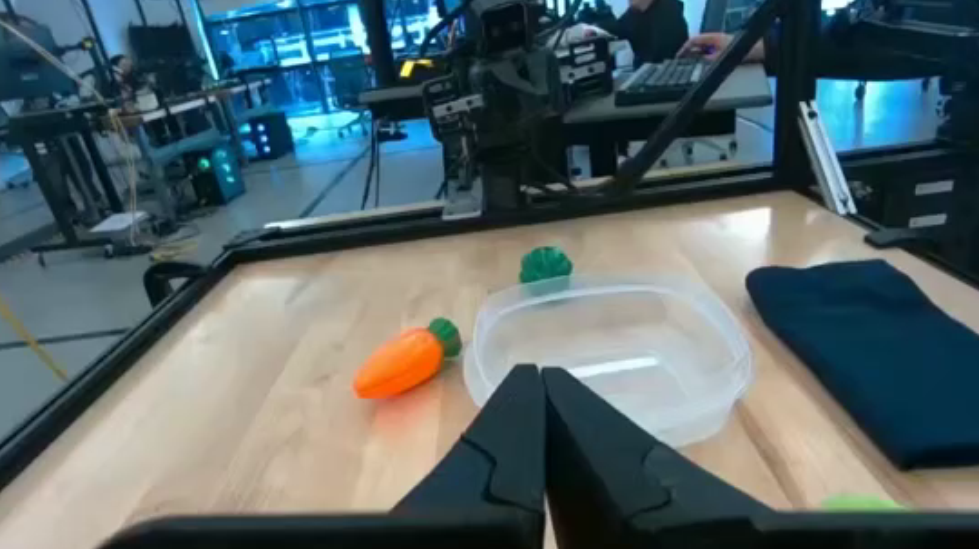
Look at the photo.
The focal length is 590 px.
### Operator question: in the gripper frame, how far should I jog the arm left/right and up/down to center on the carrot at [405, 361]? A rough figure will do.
8 cm to the left, 14 cm down

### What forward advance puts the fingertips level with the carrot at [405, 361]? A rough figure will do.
29 cm

